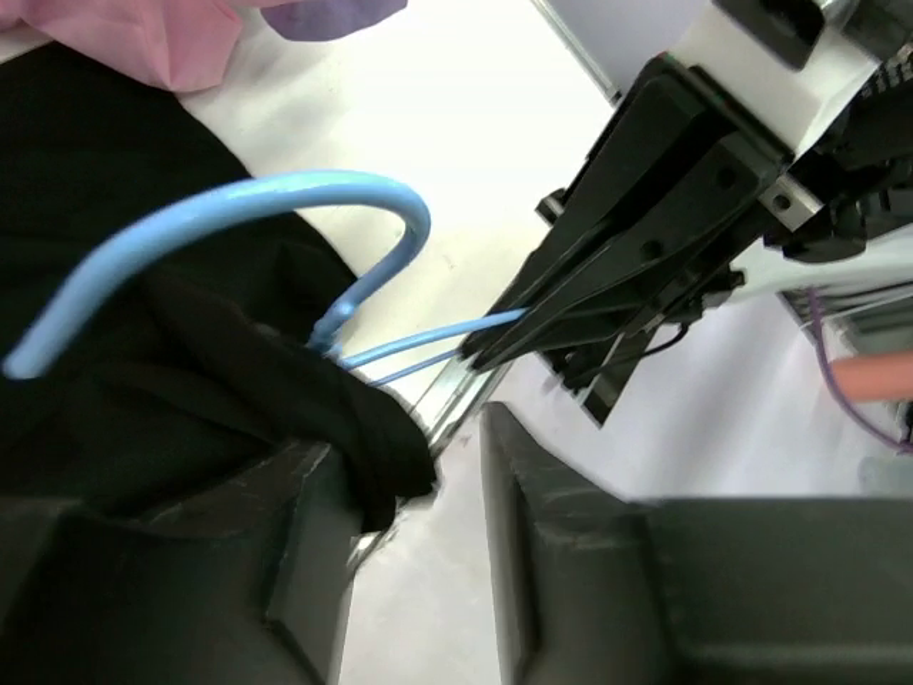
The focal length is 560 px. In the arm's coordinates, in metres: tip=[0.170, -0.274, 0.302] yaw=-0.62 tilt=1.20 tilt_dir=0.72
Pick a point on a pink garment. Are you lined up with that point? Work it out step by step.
Pink garment: at (169, 43)
Spot straight below the gripper: (238, 458)
Error right in the image ~ -0.078 m
Error up in the image ~ 0.258 m
Image right, in the arm's axes = (cos(yaw), sin(yaw)) = (cos(-0.62), sin(-0.62)) = (0.814, -0.581)
Image up, in the arm's axes = (-sin(yaw), cos(yaw)) = (0.581, 0.814)
Move = error right * image right + error up * image up = -0.078 * (0.814, -0.581) + 0.258 * (0.581, 0.814) = (0.086, 0.255) m
Target = tip + move = (0.170, -0.274) + (0.086, 0.255) = (0.256, -0.019) m
Length of the move = sqrt(0.086**2 + 0.255**2) = 0.269 m
Lined up (within 0.02 m)? 0.269 >= 0.02, so no
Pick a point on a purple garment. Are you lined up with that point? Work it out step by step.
Purple garment: at (344, 22)
Spot straight below the gripper: (238, 458)
Error right in the image ~ 0.021 m
Error up in the image ~ 0.278 m
Image right, in the arm's axes = (cos(yaw), sin(yaw)) = (cos(-0.62), sin(-0.62)) = (0.814, -0.581)
Image up, in the arm's axes = (-sin(yaw), cos(yaw)) = (0.581, 0.814)
Move = error right * image right + error up * image up = 0.021 * (0.814, -0.581) + 0.278 * (0.581, 0.814) = (0.179, 0.214) m
Target = tip + move = (0.170, -0.274) + (0.179, 0.214) = (0.349, -0.060) m
Length of the move = sqrt(0.179**2 + 0.214**2) = 0.279 m
Lined up (within 0.02 m)? 0.279 >= 0.02, so no
